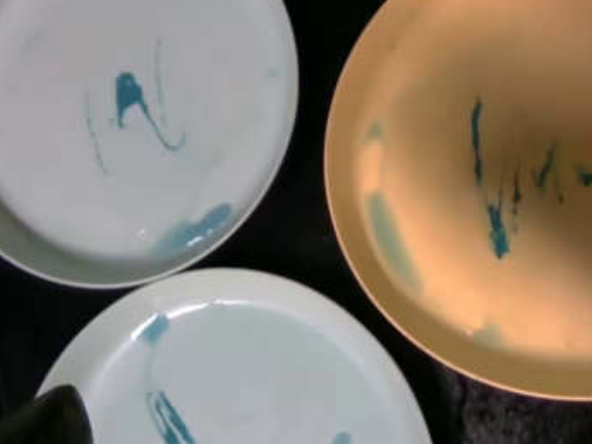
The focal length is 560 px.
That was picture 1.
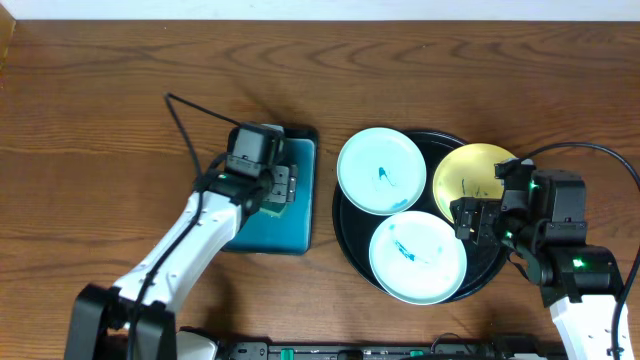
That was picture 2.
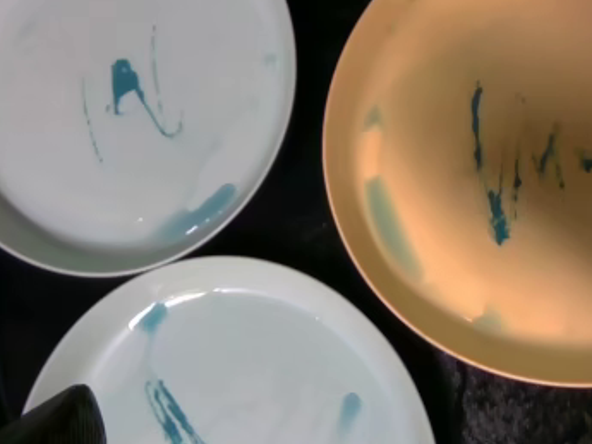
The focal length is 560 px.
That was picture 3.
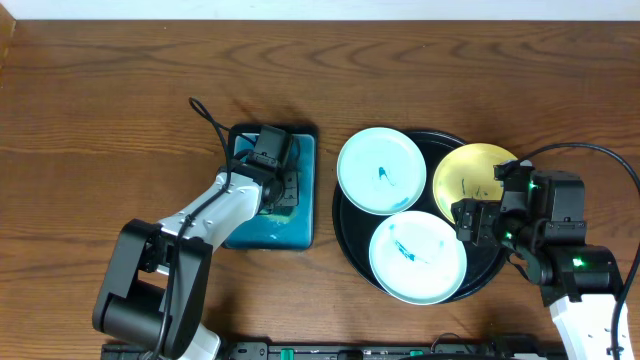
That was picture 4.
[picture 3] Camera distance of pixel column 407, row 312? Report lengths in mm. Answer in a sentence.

That's 220 mm.

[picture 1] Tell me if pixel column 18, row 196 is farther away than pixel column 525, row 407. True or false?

True

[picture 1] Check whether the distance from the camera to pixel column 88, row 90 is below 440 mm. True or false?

True

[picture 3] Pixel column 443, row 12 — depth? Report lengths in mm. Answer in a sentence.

Pixel column 443, row 12 sits about 229 mm away.

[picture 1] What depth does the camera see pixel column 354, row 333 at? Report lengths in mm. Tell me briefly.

Somewhere near 232 mm.

